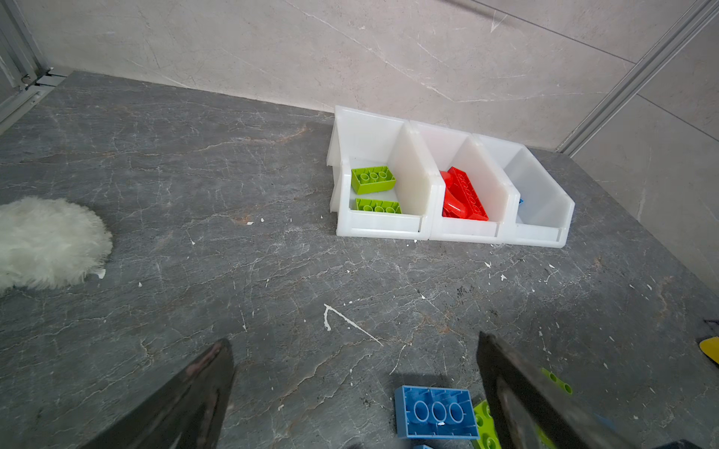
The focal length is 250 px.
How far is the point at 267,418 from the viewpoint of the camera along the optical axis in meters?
0.193

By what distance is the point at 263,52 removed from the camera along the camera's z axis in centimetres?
44.1

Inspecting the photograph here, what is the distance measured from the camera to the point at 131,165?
302 mm

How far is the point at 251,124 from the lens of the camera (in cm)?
41.3

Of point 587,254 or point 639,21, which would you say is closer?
point 587,254

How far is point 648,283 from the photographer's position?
0.443m

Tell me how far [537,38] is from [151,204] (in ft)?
2.390

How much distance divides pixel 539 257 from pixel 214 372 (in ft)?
1.521

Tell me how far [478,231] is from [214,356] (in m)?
0.332

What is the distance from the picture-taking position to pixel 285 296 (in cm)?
25.5

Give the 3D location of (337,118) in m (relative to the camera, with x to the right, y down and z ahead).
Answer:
(-0.030, -0.120, 0.340)

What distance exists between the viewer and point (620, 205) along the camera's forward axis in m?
0.617

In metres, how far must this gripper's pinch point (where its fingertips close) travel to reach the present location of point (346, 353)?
0.161

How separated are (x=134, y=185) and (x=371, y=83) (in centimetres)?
42.6

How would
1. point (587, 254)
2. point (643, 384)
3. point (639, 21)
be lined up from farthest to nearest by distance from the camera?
point (639, 21) > point (587, 254) > point (643, 384)

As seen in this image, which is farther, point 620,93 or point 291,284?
point 620,93

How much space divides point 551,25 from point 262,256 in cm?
68.0

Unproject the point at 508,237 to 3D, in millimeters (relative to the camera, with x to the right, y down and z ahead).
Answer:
(210, 32, 354)

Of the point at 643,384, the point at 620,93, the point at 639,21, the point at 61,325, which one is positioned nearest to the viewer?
the point at 61,325

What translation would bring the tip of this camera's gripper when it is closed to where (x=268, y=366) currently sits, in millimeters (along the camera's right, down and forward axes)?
(-77, 71, 120)

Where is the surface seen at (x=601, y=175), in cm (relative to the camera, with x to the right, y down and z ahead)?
(68.2, -9.8, 70.5)

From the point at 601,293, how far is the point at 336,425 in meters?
0.438

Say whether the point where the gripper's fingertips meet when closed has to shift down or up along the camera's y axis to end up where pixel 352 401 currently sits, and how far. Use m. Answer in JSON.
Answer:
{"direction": "down", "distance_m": 0.100}

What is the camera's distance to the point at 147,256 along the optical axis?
0.798 feet

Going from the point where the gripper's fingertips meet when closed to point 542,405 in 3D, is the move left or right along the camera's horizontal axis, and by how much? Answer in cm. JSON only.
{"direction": "right", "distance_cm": 4.8}

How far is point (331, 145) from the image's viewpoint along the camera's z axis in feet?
1.192

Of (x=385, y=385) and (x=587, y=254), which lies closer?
(x=385, y=385)
